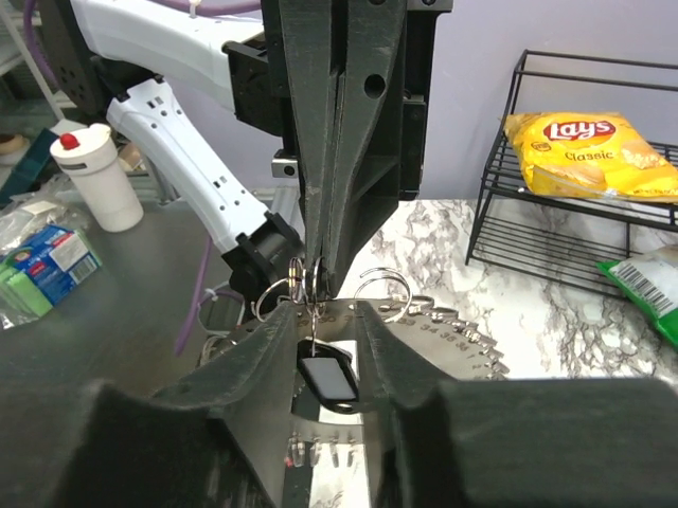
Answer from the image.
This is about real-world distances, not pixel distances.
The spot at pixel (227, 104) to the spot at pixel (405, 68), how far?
191 mm.
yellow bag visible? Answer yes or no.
Yes.
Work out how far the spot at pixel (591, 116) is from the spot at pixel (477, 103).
164 mm.
